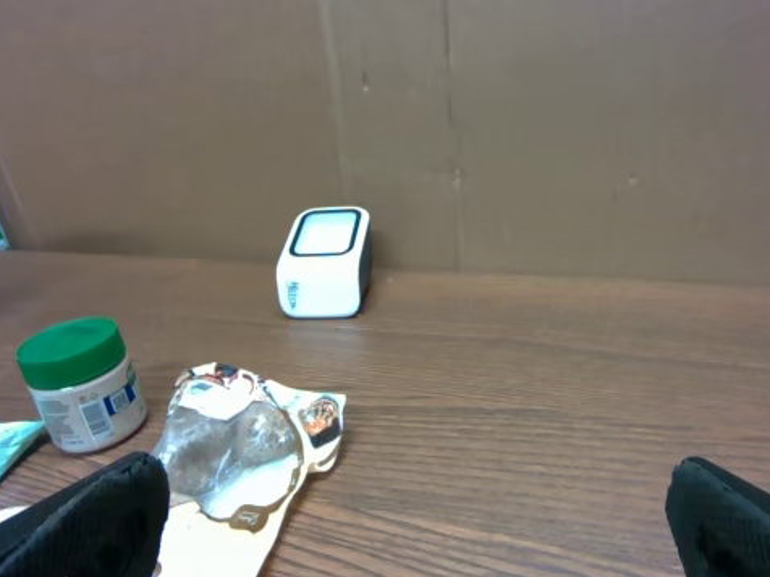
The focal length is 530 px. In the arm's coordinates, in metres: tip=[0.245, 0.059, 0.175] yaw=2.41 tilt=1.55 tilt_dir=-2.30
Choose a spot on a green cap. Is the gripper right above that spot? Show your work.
Green cap: pixel (75, 349)
Spot straight below the gripper: below the picture
Gap right in the picture ≈ -0.257 m
Gap up in the picture ≈ 0.243 m
Picture right, in the arm's axes = (cos(yaw), sin(yaw)) = (cos(2.41), sin(2.41)) = (-0.744, 0.668)
Picture up, in the arm's axes = (-sin(yaw), cos(yaw)) = (-0.668, -0.744)
Move = gap right × picture right + gap up × picture up = -0.257 × (-0.744, 0.668) + 0.243 × (-0.668, -0.744) = (0.029, -0.352) m
Target = tip + move = (0.245, 0.059) + (0.029, -0.352) = (0.274, -0.293) m
Distance to move = √(0.029² + (-0.352)²) = 0.353 m
Lined up (within 0.02 m)? 0.353 ≥ 0.02, so no
